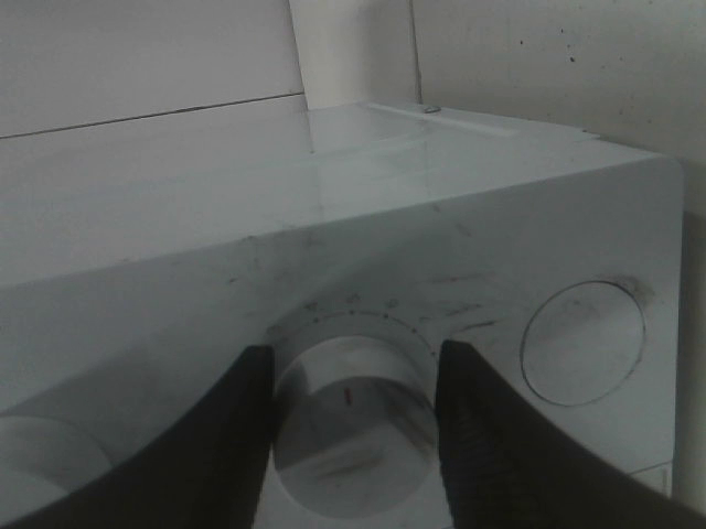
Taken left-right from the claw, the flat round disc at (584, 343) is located 60mm to the right.
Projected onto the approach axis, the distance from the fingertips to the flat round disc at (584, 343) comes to 22mm.
